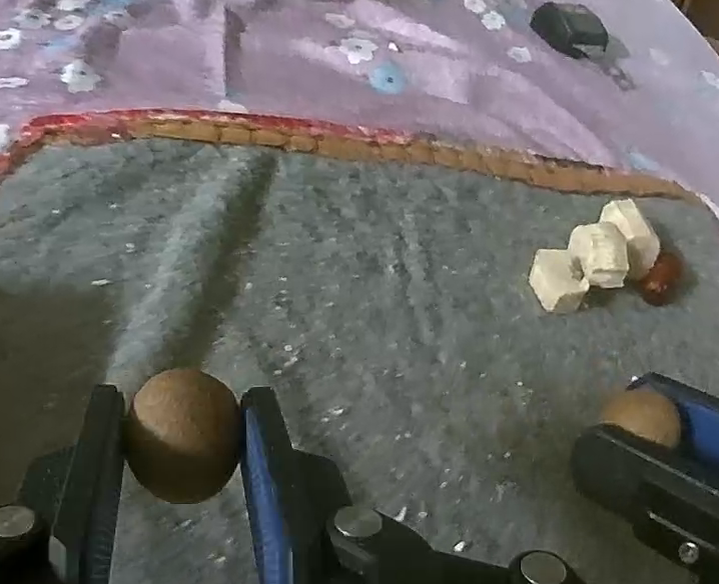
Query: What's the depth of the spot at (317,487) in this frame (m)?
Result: The spot at (317,487) sits about 0.095 metres away.
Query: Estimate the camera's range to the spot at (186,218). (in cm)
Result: That's 23.9 centimetres.
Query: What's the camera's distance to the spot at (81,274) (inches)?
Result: Close to 8.5 inches.
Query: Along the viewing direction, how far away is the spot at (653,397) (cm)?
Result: It's 13.9 centimetres away.
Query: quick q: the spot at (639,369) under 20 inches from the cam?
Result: Yes
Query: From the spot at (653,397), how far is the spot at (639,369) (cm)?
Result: Somewhere around 12.5 centimetres.
